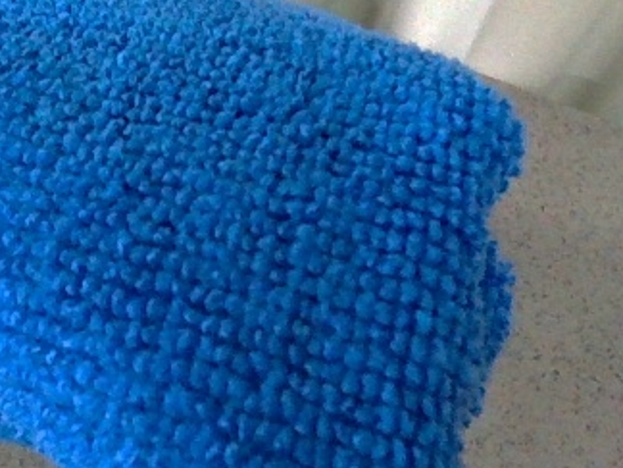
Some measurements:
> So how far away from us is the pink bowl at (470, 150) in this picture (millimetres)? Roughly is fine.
not found
> At which pixel can you see the towel, and how far away, in millimetres?
(139, 272), 66 mm
